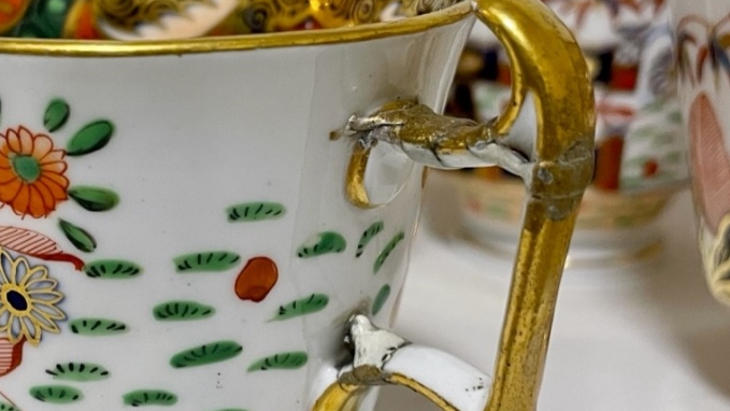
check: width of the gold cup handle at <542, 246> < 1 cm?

no

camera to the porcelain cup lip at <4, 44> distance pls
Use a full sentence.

Looking through the camera, the porcelain cup lip at <4, 44> is about 17.7 cm away.

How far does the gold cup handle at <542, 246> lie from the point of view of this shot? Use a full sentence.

The photo places the gold cup handle at <542, 246> at a depth of 18.3 cm.

